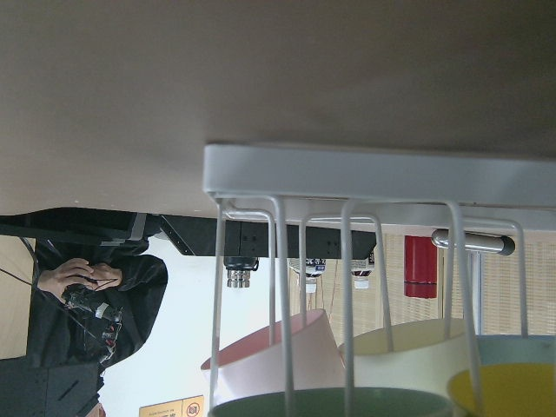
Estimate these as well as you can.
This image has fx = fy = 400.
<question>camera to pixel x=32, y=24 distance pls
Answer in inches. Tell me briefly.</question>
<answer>In this image, the depth of pixel x=32, y=24 is roughly 2.4 inches.</answer>
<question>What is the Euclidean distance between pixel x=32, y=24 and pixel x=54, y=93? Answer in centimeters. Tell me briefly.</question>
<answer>In the real scene, pixel x=32, y=24 and pixel x=54, y=93 are separated by 3.1 centimeters, point to point.</answer>
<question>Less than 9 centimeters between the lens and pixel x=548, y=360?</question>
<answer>no</answer>
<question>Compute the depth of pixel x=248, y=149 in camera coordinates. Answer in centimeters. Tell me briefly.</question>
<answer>The z-distance from the camera to pixel x=248, y=149 is 12.3 centimeters.</answer>
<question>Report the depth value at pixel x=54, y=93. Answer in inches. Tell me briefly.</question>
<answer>The depth of pixel x=54, y=93 is 3.5 inches.</answer>
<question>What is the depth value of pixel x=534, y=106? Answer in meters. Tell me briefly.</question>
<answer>Pixel x=534, y=106 appears at a camera distance of 0.086 meters.</answer>
